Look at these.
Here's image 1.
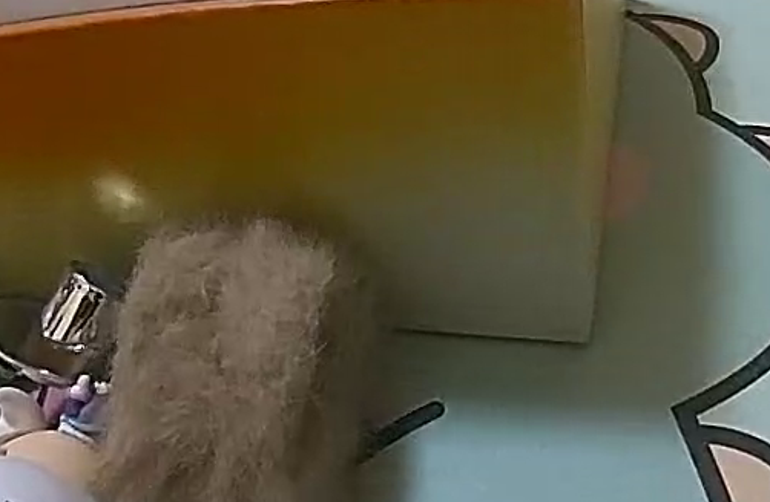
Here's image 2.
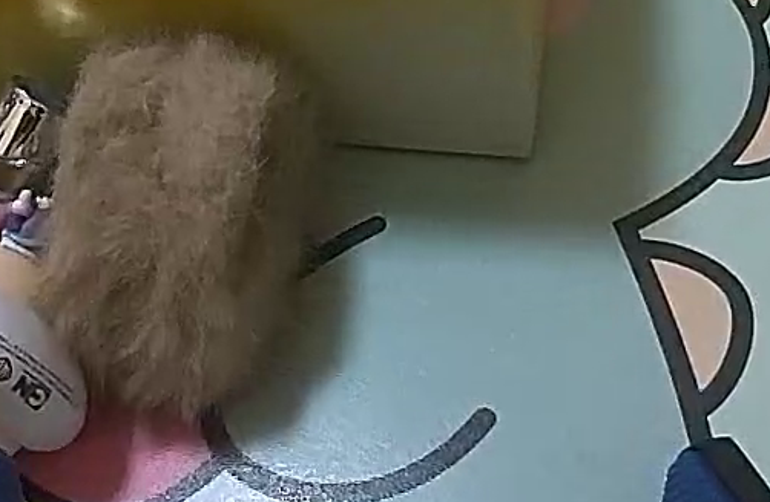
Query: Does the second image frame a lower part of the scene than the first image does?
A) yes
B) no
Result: A
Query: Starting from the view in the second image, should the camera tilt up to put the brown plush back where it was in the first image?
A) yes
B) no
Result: A
